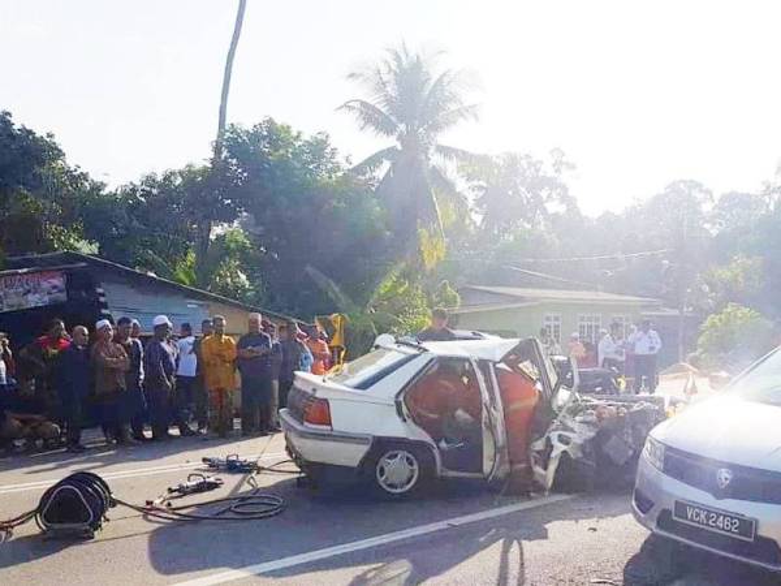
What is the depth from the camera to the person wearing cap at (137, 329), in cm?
1163.3
